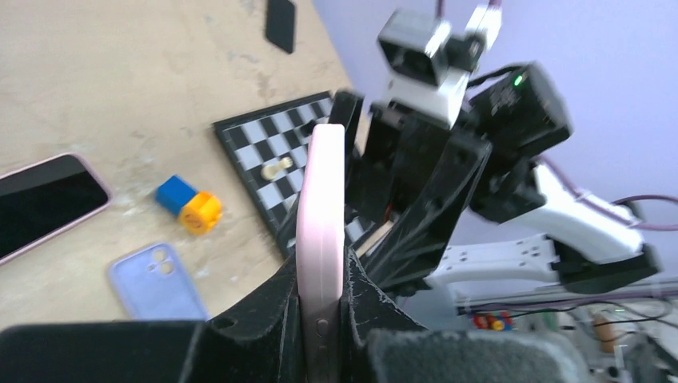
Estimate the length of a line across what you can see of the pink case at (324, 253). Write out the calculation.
Physical size ≈ 1.2 cm
Endpoints: (296, 253), (343, 253)
Size in pixels = 343 − 296 = 47 px
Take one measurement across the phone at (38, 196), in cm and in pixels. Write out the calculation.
Physical size ≈ 7.6 cm
Endpoints: (23, 168), (58, 233)
Size in pixels = √((58 − 23)² + (233 − 168)²) = 74 px
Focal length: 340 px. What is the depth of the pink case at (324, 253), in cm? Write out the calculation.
Depth = focal length × physical size / size in pixels = 340 × 1.2 / 47 = 8.7 cm
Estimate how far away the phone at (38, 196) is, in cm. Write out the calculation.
Depth = focal length × physical size / size in pixels = 340 × 7.6 / 74 = 34.9 cm
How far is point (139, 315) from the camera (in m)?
0.400
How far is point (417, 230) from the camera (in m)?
0.213
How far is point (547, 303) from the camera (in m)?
0.791
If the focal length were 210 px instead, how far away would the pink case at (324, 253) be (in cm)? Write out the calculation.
Depth = focal length × physical size / size in pixels = 210 × 1.2 / 47 = 5.4 cm
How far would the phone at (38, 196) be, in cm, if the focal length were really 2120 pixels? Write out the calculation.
Depth = focal length × physical size / size in pixels = 2120 × 7.6 / 74 = 217.7 cm
